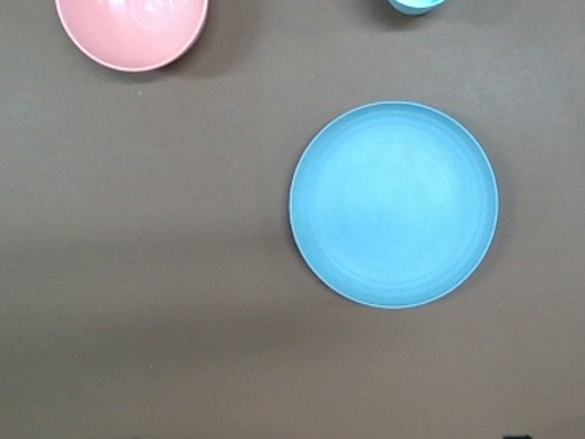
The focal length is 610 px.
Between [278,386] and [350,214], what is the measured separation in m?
0.195

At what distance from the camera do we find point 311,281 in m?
0.615

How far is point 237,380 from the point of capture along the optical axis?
2.089 feet

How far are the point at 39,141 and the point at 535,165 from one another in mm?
489

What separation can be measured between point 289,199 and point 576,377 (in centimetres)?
34.4

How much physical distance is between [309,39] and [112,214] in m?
0.261

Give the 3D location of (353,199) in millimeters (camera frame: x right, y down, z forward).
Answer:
(61, -19, 594)

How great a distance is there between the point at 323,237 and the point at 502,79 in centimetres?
23.1

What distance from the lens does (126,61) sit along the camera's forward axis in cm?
58.5

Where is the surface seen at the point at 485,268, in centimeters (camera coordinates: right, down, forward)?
(19.3, 4.9, 58.9)

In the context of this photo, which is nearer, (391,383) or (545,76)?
(545,76)

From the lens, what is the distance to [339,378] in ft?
2.043

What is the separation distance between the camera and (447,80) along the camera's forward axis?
571 mm

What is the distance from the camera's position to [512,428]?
0.604m

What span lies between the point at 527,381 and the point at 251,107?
39.2 cm

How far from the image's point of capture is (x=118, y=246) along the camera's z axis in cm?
63.6

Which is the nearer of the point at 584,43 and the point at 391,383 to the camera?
the point at 584,43

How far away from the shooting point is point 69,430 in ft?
2.189

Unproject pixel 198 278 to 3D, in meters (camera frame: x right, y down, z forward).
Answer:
(-0.093, 0.060, 0.629)

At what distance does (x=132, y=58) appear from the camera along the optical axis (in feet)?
1.928

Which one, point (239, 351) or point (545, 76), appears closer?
point (545, 76)
